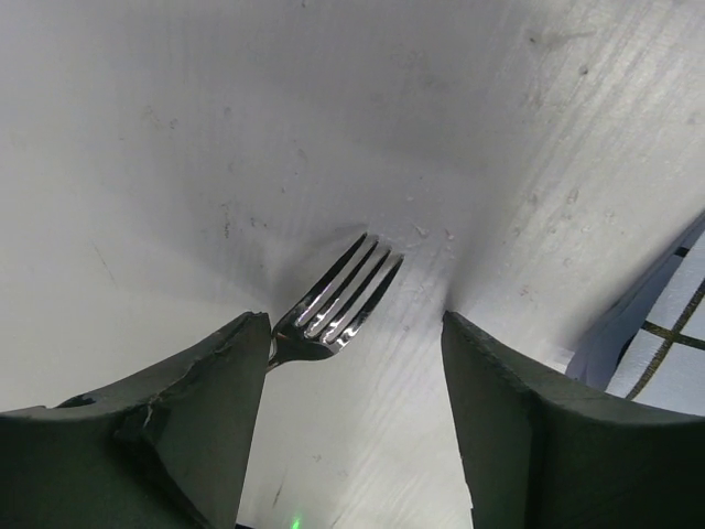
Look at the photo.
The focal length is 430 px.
Measured sideways from the fingers, the position of the silver fork is 1.1 centimeters left.
